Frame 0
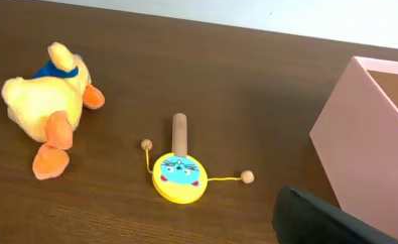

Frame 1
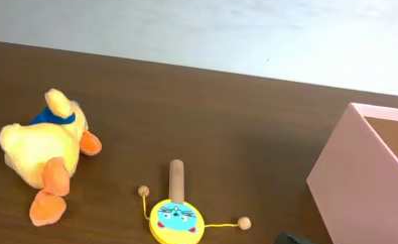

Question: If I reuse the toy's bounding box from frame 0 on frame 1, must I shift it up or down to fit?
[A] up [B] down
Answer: [B] down

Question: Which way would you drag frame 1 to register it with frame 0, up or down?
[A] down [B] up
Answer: [B] up

